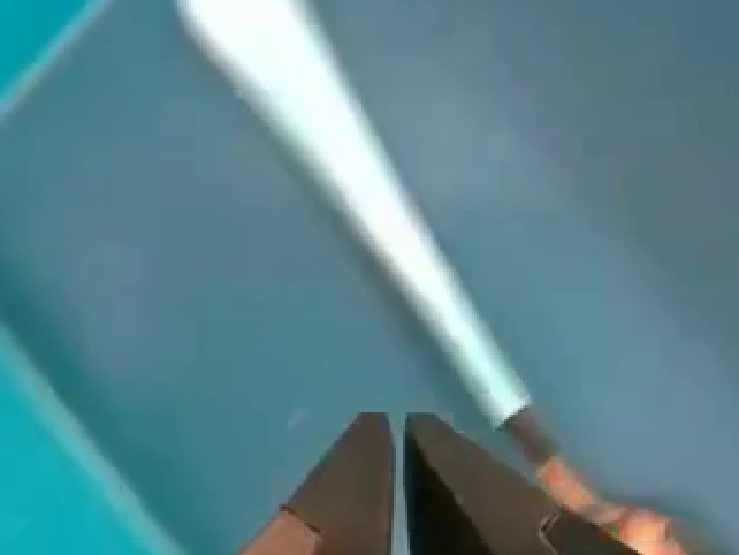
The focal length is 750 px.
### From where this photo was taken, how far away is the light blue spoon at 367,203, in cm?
13.6

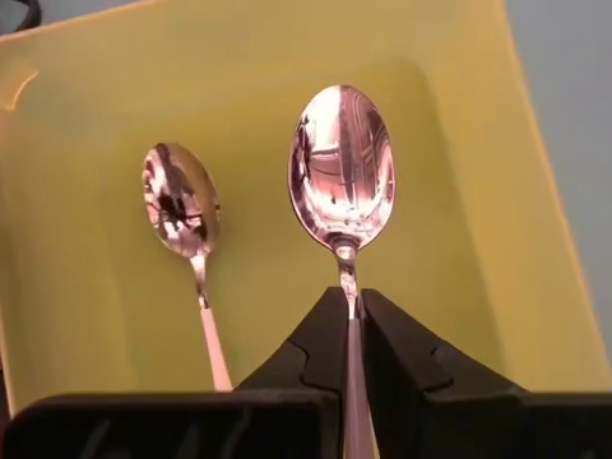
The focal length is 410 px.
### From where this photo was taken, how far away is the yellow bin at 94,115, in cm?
19.3

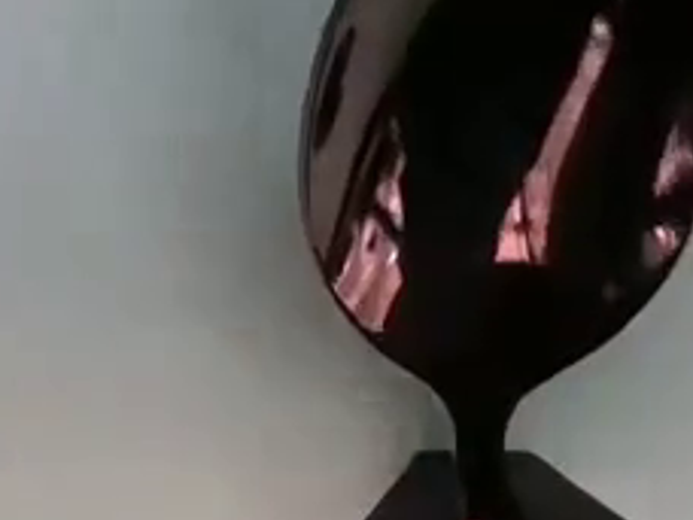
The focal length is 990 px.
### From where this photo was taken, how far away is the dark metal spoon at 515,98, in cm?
9.4

